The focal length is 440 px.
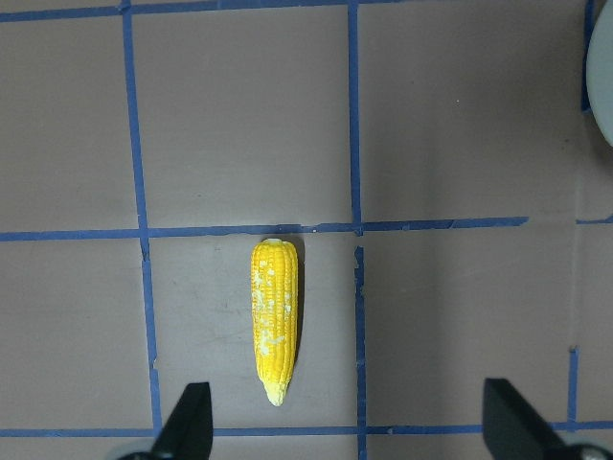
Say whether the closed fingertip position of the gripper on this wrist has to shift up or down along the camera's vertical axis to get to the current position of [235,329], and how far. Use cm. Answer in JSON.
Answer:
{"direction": "down", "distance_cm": 5.4}

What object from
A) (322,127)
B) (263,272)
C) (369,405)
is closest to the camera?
(263,272)

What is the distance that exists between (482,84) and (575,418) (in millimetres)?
391

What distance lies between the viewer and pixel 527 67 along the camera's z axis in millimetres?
464

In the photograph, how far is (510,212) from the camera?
0.482 metres

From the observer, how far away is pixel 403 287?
19.51 inches

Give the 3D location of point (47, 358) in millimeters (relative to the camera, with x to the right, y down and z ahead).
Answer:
(-306, 149, 518)

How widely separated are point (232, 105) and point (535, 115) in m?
0.323

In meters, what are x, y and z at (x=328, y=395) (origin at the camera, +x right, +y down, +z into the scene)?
(0.022, 0.189, 0.513)

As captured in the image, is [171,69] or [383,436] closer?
[171,69]

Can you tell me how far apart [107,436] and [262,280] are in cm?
28.5

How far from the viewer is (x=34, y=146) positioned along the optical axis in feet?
1.603

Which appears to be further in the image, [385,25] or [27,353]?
[27,353]

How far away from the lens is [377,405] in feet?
1.682

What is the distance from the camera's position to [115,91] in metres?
0.479

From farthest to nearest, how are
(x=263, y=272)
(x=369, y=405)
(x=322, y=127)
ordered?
(x=369, y=405) > (x=322, y=127) > (x=263, y=272)

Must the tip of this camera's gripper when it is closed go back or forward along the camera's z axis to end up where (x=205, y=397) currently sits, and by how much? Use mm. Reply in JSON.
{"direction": "back", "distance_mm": 23}

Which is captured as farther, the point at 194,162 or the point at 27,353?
the point at 27,353

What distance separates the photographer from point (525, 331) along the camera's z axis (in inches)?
19.57

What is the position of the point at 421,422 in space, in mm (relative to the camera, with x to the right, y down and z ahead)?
(130, 220, 513)

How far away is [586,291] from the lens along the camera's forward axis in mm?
490

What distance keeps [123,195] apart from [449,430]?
1.500 ft

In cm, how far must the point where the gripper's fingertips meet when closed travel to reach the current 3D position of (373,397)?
38.1

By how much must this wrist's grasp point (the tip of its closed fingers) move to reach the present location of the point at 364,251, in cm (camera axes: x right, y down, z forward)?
(4.9, -3.6, 33.2)

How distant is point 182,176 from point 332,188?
0.166 meters

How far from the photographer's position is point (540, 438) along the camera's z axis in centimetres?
11.0

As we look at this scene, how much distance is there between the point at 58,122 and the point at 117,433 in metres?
0.365
